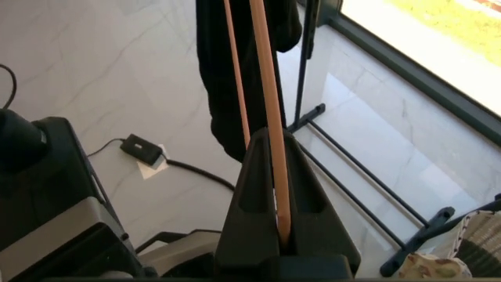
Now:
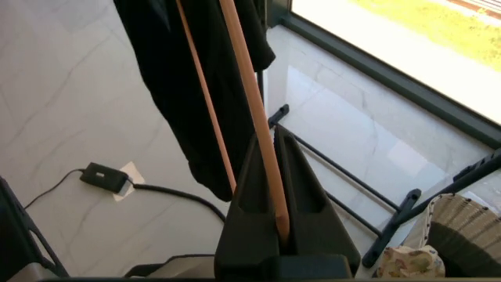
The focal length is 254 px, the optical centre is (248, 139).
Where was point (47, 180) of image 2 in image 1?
[91, 145]
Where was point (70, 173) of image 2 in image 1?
[112, 141]
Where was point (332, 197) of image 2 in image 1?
[359, 201]
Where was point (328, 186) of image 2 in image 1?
[354, 189]
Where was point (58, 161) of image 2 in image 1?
[102, 129]
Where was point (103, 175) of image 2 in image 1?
[141, 147]
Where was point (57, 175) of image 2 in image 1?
[100, 141]
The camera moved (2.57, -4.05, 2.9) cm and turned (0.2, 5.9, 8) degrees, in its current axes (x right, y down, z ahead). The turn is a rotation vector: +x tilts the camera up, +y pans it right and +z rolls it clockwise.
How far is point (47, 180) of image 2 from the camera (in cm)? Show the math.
Same point in image 1: (91, 145)
Lens distortion: small
With the camera's turn undone = (91, 145) rotated by (-0.2, -5.9, -8) degrees = (55, 172)
Shift in x = 55 − 47 = 8 px, too small to triangulate
Estimated depth ≈ 126.7 cm
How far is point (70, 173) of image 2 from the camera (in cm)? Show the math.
Same point in image 1: (112, 141)
Lens distortion: small
With the camera's turn undone = (112, 141) rotated by (-0.2, -5.9, -8) degrees = (78, 164)
Shift in y = 164 − 173 = -9 px, too small to triangulate
Estimated depth ≈ 128.5 cm
